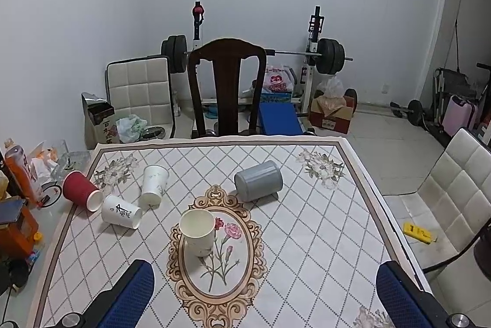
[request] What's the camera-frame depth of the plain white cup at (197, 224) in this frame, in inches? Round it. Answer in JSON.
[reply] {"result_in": 21}
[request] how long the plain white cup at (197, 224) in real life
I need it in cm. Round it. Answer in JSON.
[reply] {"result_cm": 10}
